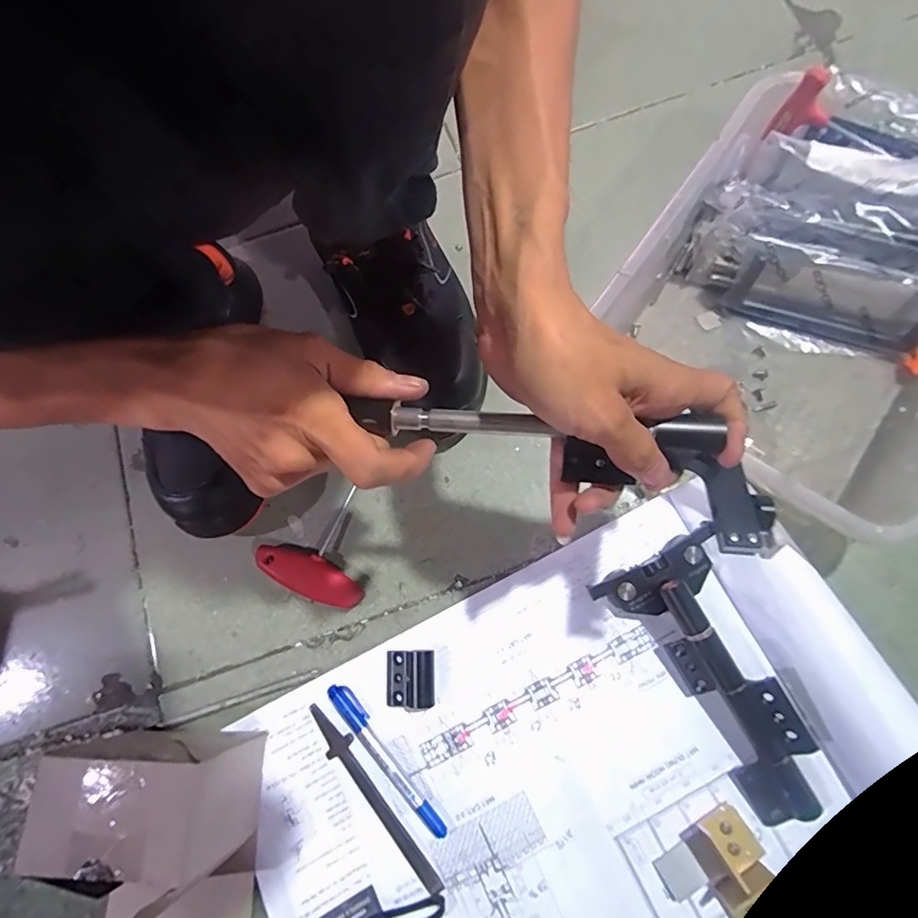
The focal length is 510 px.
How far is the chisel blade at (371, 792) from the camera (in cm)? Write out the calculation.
Opposite edges: (313, 703), (432, 896)
Physical span across the line of sight ~ 17.0 cm
Span in the image = sqrt((432 - 313)**2 + (896 - 703)**2) = 227 px
Depth = focal length * physical span / span in the image = 510 * 17.0 / 227 = 38.2 cm
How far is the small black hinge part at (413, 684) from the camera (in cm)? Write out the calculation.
Opposite edges: (411, 650), (411, 712)
Physical span across the line of sight ~ 4.8 cm
Span in the image = 712 - 650 = 62 px
Depth = focal length * physical span / span in the image = 510 * 4.8 / 62 = 39.5 cm
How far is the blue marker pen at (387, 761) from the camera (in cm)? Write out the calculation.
Opposite edges: (332, 685), (441, 838)
Physical span across the line of sight ~ 13.9 cm
Span in the image = sqrt((441 - 332)**2 + (838 - 685)**2) = 188 px
Depth = focal length * physical span / span in the image = 510 * 13.9 / 188 = 37.7 cm
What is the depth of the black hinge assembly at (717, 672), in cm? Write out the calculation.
Opposite edges: (673, 539), (810, 821)
Physical span across the line of sight ~ 22.5 cm
Span in the image = sqrt((810 - 673)**2 + (821 - 539)**2) = 314 px
Depth = focal length * physical span / span in the image = 510 * 22.5 / 314 = 36.5 cm
